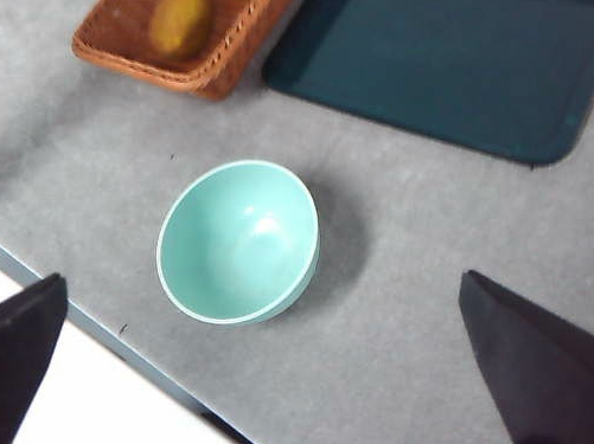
would 0.1 m of forward travel leave the gripper short of the bowl at column 237, row 239
=> Yes.
would 0.8 m of forward travel leave the gripper short of the plate at column 448, row 57
=> No.
would 0.98 m of forward travel leave the gripper short of the golden fruit at column 178, row 23
=> No.
